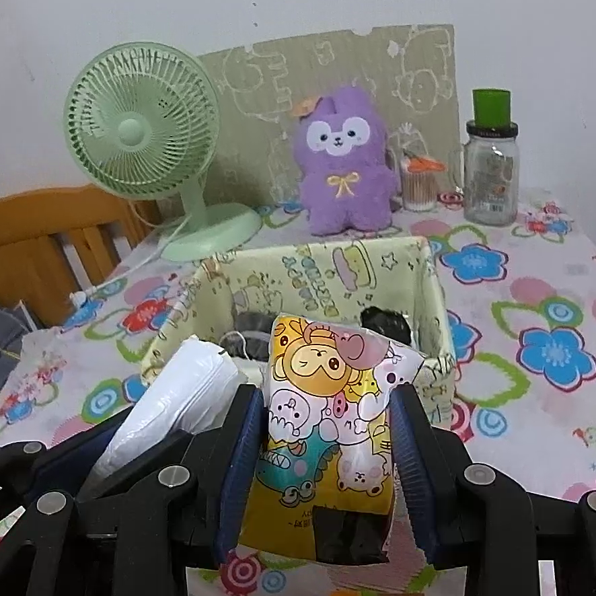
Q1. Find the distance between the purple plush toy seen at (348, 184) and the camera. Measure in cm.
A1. Roughly 54.5 centimetres

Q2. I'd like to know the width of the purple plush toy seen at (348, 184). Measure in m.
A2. Roughly 0.122 metres

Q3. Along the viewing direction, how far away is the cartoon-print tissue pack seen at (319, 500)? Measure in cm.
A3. Roughly 10.8 centimetres

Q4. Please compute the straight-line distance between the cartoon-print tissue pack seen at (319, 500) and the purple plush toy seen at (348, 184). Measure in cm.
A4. Roughly 48.4 centimetres

